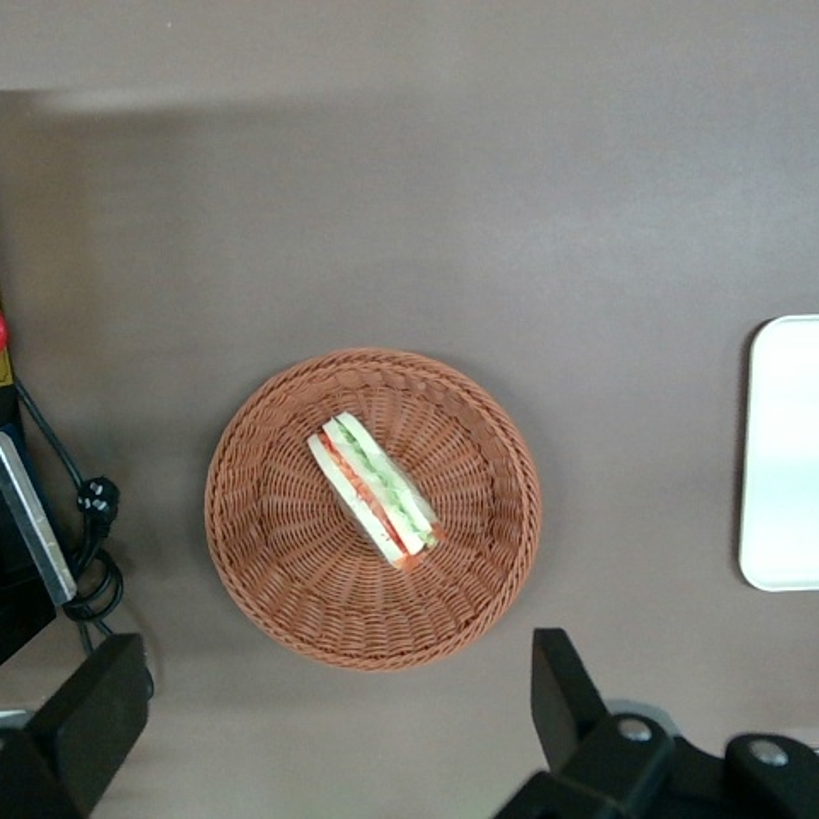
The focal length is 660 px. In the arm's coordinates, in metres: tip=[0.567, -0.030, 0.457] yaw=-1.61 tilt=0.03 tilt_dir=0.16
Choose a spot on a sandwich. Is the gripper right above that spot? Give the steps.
Sandwich: pixel (371, 490)
Where the gripper would land: (411, 409)
Offset right in the image ≈ -0.032 m
Offset up in the image ≈ -0.056 m
Image right, in the arm's axes = (cos(yaw), sin(yaw)) = (cos(-1.61), sin(-1.61)) = (-0.039, -0.999)
Image up, in the arm's axes = (-sin(yaw), cos(yaw)) = (0.999, -0.039)
Move = offset right · image right + offset up · image up = -0.032 · (-0.039, -0.999) + (-0.056) · (0.999, -0.039) = (-0.055, 0.034) m
Target = tip + move = (0.567, -0.030) + (-0.055, 0.034) = (0.512, 0.004) m
Distance to move = √((-0.055)² + 0.034²) = 0.065 m
Lined up (within 0.02 m)? 0.065 ≥ 0.02, so no
